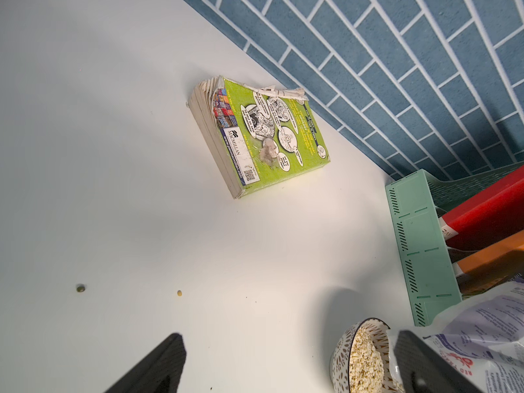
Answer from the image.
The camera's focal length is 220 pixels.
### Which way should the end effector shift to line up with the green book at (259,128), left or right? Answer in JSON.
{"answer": "left"}

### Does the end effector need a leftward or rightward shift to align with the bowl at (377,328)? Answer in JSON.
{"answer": "right"}

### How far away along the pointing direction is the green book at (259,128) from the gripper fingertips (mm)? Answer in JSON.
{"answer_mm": 229}

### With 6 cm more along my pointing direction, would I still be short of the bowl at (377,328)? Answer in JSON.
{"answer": true}

